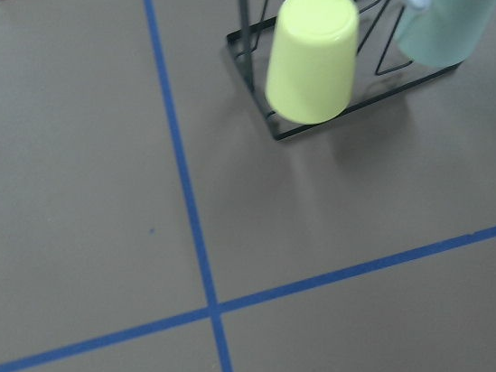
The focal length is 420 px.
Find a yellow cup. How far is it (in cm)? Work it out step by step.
Position in the image: (312, 62)
Opposite edges: (272, 49), (354, 60)
Size in pixels = √((354 − 272)² + (60 − 49)²) = 83 px
Actual size ≈ 6.3 cm
Distance from the camera = focal length × actual size ÷ size in pixels = 420 × 6.3 ÷ 83 = 31.9 cm
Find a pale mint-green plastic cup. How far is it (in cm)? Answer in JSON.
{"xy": [438, 37], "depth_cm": 35.6}
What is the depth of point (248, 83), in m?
0.452
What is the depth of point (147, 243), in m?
0.427
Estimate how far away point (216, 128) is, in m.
0.452
